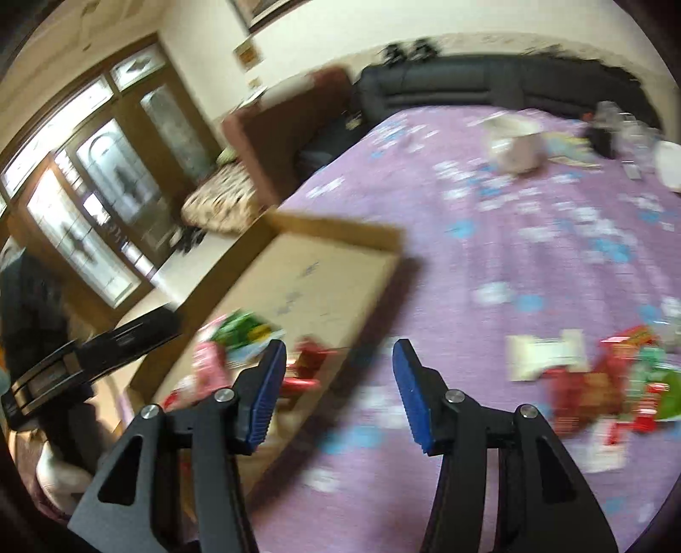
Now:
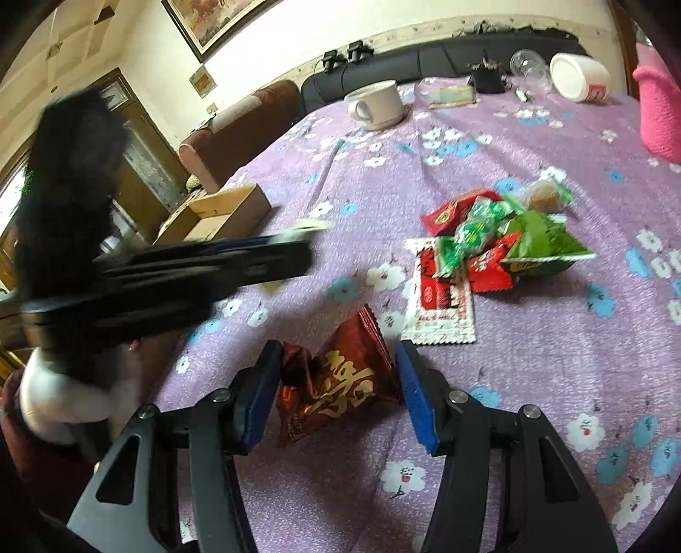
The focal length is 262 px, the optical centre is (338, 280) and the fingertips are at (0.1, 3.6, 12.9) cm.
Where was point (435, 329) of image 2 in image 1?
[603, 461]
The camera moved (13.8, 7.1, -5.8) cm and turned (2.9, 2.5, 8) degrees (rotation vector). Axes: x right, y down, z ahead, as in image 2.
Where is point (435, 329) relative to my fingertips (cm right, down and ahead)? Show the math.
In image 1: (603, 461)
Lens distortion: too large to triangulate
Estimated depth ≈ 12.6 cm
Right of the camera ≈ 5.0 cm
Down from the camera ≈ 2.5 cm
From the fingertips = (right, down, depth) - fingertips = (5.0, 2.5, 12.6) - (0.1, 3.6, 12.9) = (4.9, -1.1, -0.3) cm
Between the fingers? maybe
